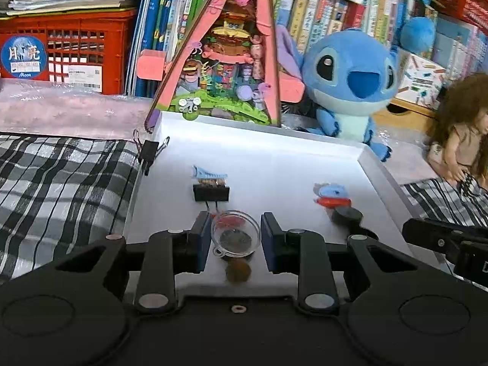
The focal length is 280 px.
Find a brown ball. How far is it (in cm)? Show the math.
Location: (238, 271)
Edge pixels: (225, 271), (251, 271)
Apparent span = 251 - 225 = 26 px
Physical span ≈ 2.0 cm
Distance from the camera = focal length * physical span / apparent span = 280 * 2.0 / 26 = 21.5 cm
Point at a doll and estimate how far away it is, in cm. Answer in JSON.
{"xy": [475, 127], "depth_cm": 41.7}
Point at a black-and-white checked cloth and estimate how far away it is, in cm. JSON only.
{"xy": [31, 184], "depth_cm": 22.6}
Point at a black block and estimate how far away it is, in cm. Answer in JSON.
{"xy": [211, 192], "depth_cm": 26.9}
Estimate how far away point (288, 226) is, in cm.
26.8
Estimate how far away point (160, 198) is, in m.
0.256
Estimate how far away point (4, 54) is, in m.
0.339
